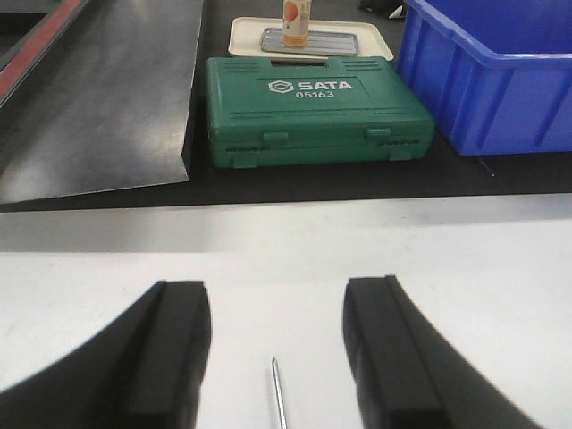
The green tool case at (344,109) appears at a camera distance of 27 inches.
